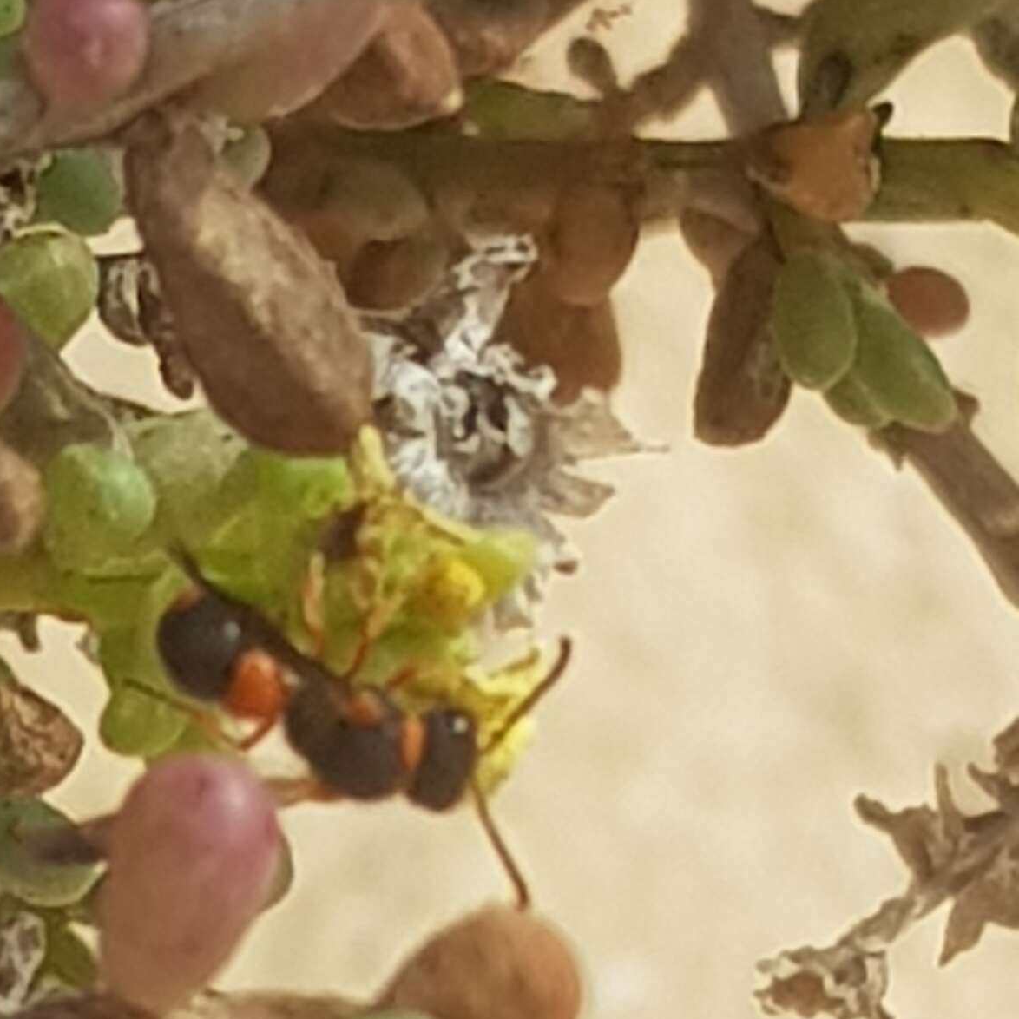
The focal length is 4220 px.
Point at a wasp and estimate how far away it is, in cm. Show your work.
Location: (331, 710)
Edge pixels: (161, 621), (527, 887)
Apparent size = sqrt((527 - 161)^2 + (887 - 621)^2) = 452 px
Actual size: about 1.2 cm
Distance from the camera = focal length * actual size / apparent size = 4220 * 1.2 / 452 = 11.2 cm
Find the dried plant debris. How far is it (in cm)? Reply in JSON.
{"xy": [489, 418], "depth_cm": 11.6}
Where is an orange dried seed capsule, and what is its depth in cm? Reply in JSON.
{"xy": [493, 995], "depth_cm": 10.2}
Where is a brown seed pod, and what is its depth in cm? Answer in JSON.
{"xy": [246, 299], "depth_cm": 10.4}
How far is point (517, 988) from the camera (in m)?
0.102
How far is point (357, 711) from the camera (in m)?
0.111
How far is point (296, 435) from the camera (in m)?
0.107
